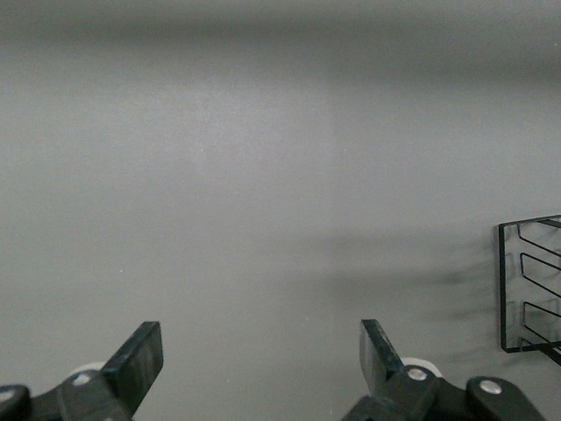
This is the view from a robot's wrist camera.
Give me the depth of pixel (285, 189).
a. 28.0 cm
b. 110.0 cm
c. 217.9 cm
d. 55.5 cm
d
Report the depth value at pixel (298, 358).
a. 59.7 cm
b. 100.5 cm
a
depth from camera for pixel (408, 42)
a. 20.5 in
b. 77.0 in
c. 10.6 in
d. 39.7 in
a
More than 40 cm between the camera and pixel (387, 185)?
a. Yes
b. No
a
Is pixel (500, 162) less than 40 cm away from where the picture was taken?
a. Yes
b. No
b
